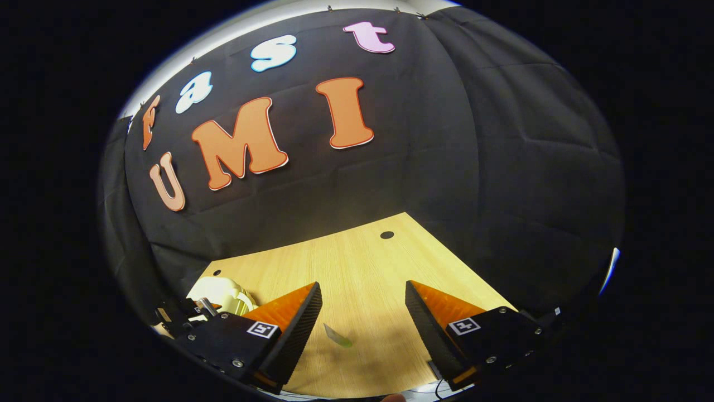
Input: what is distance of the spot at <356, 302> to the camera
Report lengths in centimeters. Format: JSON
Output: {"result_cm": 39.4}
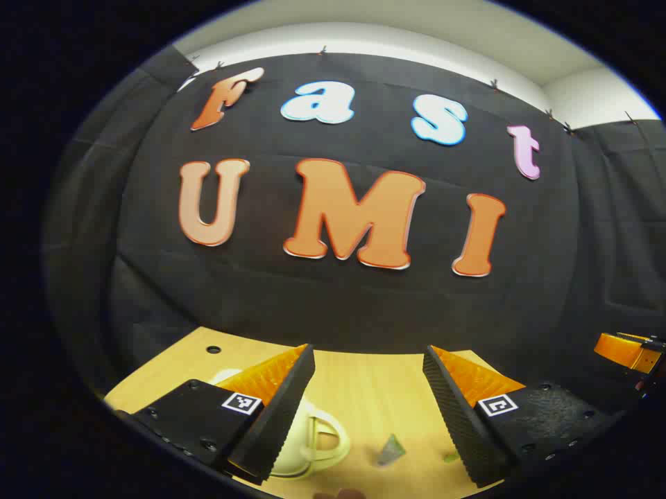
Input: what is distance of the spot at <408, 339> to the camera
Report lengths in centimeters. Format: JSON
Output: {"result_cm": 66.5}
